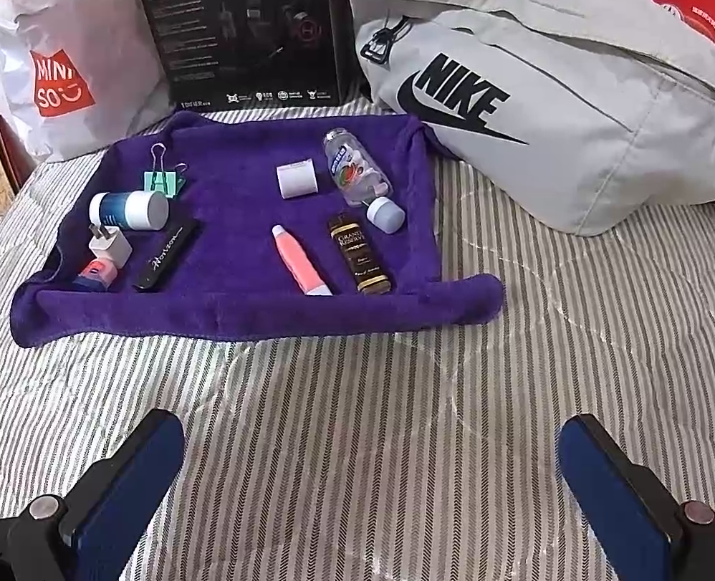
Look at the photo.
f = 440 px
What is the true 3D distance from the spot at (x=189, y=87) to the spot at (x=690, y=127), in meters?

approx. 0.505 m

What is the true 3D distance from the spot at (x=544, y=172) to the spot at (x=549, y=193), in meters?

approx. 0.019 m

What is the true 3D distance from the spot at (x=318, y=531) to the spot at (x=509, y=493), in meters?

approx. 0.113 m

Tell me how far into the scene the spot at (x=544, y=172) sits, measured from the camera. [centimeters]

approx. 30.5 cm

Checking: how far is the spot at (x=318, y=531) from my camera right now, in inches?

approx. 8.9 in

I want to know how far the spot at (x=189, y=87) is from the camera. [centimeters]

approx. 46.0 cm

